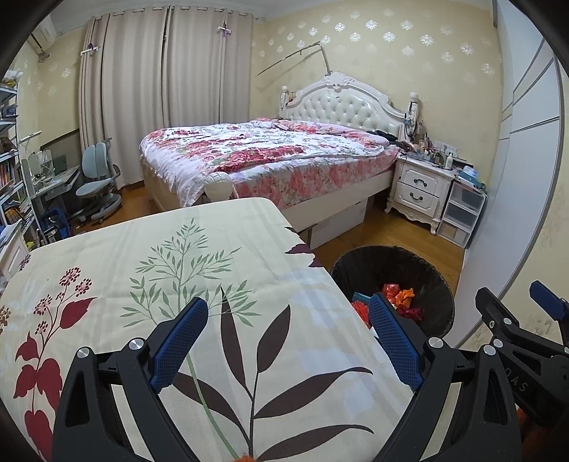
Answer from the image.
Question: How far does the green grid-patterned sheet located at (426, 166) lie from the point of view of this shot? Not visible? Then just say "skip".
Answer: skip

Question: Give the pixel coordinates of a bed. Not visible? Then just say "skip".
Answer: (263, 156)

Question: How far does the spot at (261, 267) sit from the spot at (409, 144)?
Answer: 2005 mm

